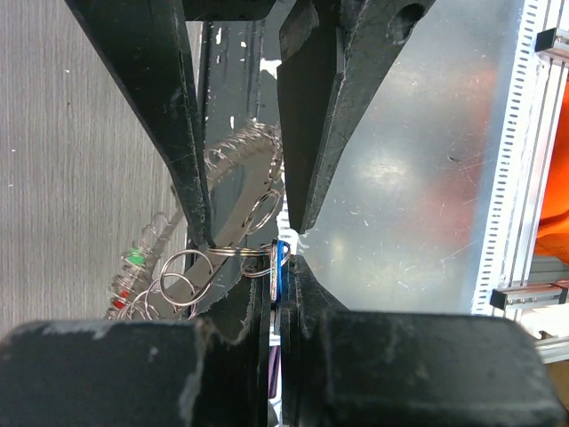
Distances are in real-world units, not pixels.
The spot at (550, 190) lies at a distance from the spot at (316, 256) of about 18.5 inches.
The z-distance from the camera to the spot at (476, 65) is 20.4 inches.
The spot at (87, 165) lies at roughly 14.4 inches from the camera.
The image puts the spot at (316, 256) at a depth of 18.6 inches.
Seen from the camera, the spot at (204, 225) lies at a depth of 4.5 inches.
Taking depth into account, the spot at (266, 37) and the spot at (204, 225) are 14.1 inches apart.
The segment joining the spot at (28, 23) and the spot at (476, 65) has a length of 22.2 inches.
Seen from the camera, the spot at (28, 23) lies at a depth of 13.0 inches.
